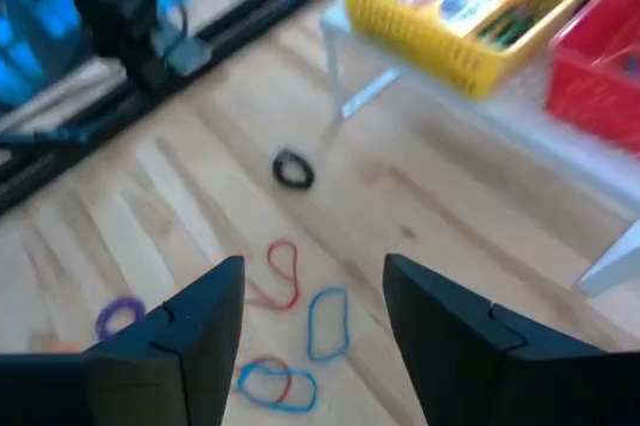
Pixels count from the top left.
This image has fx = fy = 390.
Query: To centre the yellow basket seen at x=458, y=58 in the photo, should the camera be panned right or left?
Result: right
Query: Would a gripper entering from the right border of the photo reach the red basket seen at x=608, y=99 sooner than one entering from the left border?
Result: yes
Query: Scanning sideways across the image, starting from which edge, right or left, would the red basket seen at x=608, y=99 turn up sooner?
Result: right
